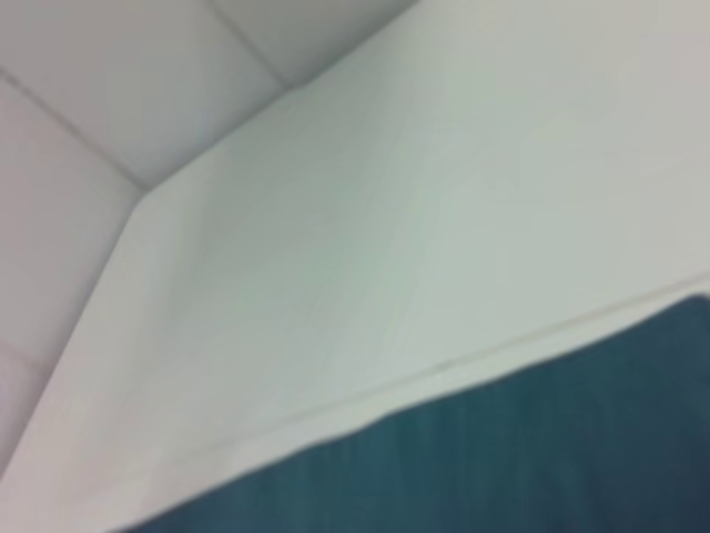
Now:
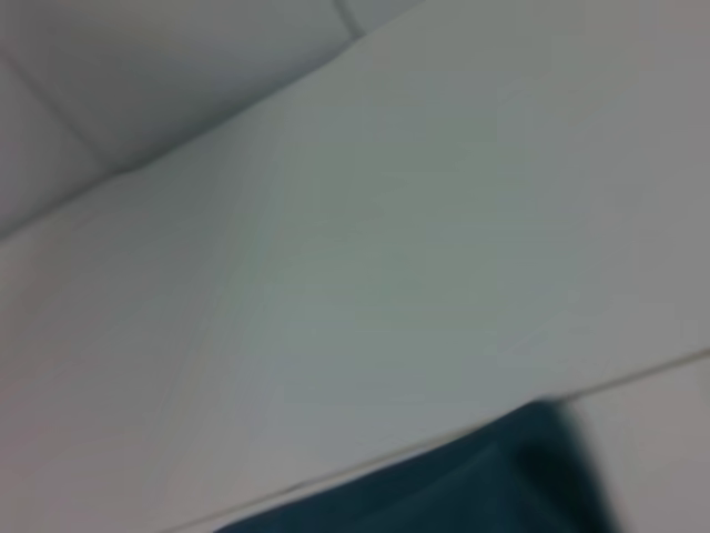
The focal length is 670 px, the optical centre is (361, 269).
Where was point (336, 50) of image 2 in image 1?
out of view
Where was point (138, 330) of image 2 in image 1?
[294, 237]
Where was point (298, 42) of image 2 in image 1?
out of view
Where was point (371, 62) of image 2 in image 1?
out of view
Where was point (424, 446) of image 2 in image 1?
[557, 325]
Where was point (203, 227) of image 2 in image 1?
[346, 141]
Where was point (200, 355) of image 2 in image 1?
[350, 256]
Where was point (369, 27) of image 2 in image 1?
out of view
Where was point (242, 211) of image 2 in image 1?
[381, 123]
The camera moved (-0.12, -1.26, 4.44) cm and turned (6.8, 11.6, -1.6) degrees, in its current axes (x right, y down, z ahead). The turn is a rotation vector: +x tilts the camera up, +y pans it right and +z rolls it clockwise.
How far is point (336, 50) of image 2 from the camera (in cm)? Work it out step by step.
Same point in image 1: out of view, so can't triangulate
Depth ≈ 84.7 cm
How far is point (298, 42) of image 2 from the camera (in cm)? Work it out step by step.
Same point in image 1: out of view, so can't triangulate
Depth ≈ 83.6 cm
